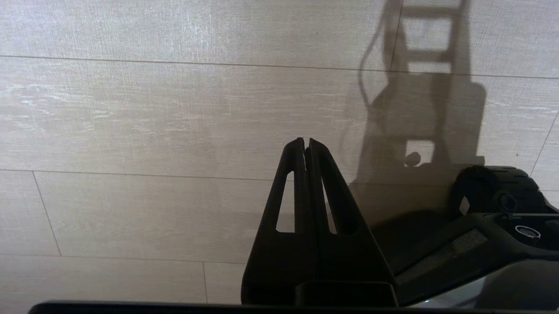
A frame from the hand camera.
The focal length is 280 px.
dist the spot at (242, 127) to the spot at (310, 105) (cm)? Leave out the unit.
11.9

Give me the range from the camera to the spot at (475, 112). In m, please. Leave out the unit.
0.467

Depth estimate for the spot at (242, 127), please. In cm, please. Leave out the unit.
48.0

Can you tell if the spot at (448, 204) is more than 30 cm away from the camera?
yes

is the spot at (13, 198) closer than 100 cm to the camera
yes

